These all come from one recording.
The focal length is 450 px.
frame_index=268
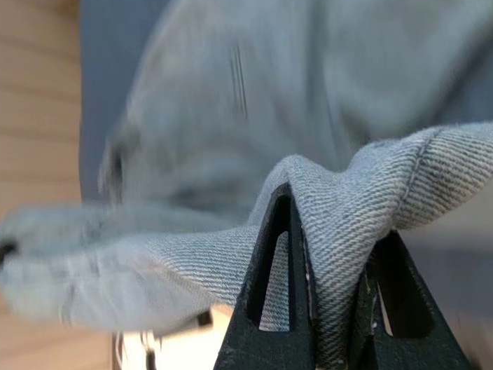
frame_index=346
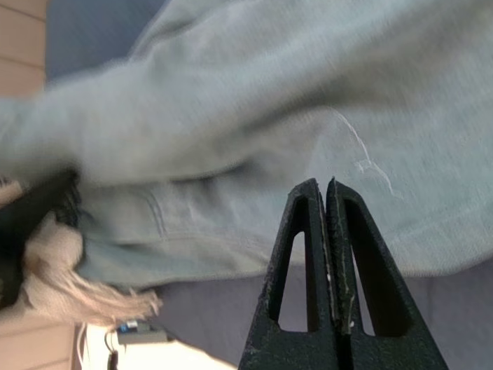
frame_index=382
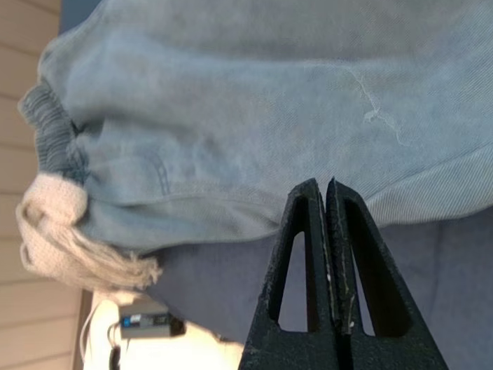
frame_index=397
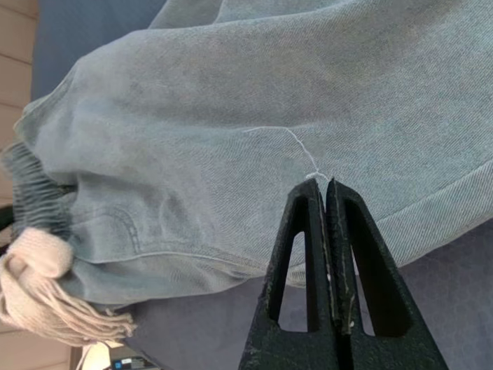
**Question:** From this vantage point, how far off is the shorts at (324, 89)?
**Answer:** 11.4 in

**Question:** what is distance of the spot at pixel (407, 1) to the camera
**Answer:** 10.1 in

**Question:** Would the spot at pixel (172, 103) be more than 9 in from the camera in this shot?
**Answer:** yep

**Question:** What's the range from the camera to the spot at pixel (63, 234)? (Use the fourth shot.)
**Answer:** 17.3 in

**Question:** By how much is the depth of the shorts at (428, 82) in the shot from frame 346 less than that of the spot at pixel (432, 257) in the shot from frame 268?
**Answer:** 3.8 in

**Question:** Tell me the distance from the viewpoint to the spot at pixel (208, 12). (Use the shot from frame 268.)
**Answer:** 18.7 in

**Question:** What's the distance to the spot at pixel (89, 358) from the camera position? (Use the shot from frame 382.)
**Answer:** 64.0 in

